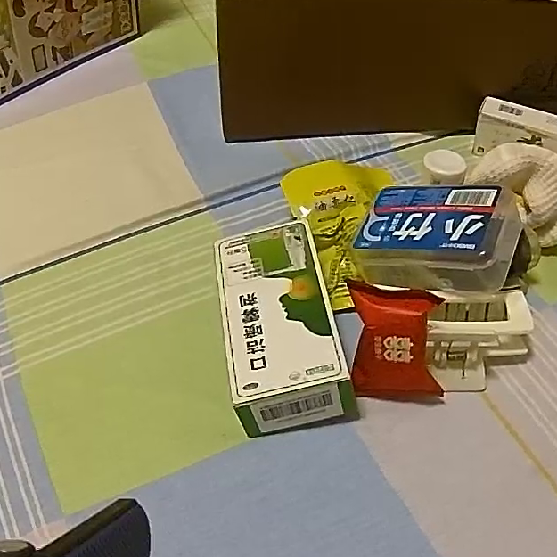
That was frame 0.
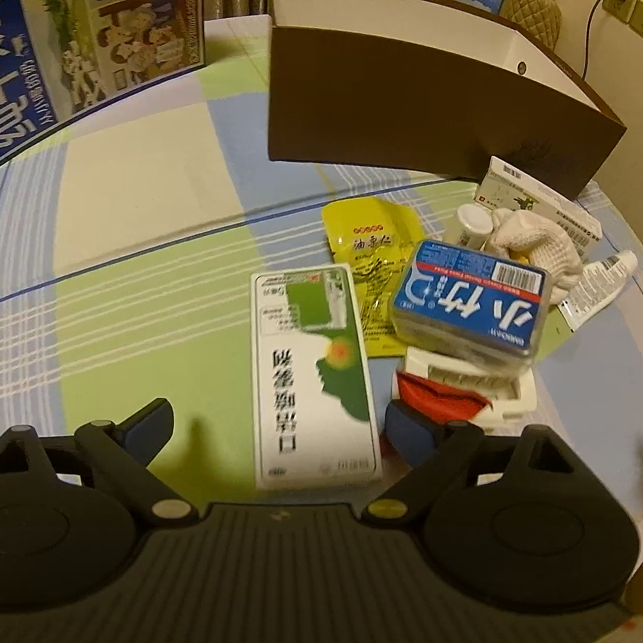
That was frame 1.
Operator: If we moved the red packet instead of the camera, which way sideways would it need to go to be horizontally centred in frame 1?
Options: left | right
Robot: left
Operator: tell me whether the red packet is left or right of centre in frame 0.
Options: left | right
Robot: right
